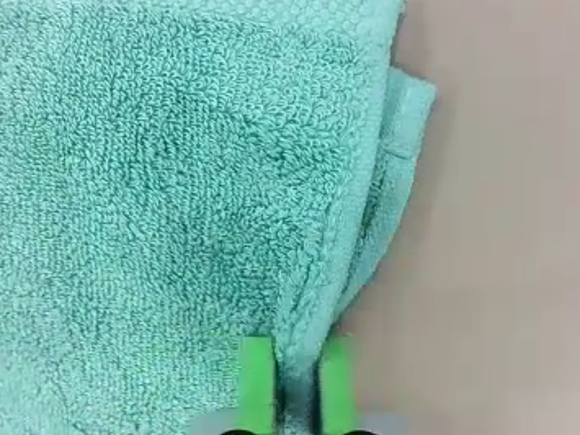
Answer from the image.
> Is the towel at x=75, y=211 located more distant from the camera compared to the spot at x=368, y=430? (Y/N)
Y
> What's the camera's distance to the spot at x=89, y=187? Give it in cm.
14.1 cm
> What's the distance from my viewpoint to the spot at x=283, y=322? Give it in cm.
13.8 cm
> So how far away from us is the spot at x=512, y=54 in this picture? Give it in cm.
12.9 cm
> What depth does the camera see the spot at x=74, y=167 at? Give it in cm.
14.1 cm
